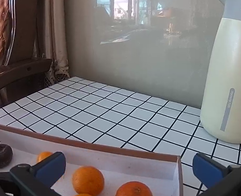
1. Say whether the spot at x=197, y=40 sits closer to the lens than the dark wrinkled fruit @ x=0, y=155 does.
No.
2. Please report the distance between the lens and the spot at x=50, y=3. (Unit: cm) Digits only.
59.9
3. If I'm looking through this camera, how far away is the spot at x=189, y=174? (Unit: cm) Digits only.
26.2
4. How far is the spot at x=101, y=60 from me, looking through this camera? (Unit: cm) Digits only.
62.4
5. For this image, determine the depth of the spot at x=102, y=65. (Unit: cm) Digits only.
62.7
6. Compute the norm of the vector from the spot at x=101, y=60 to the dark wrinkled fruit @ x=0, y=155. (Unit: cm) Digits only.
44.0
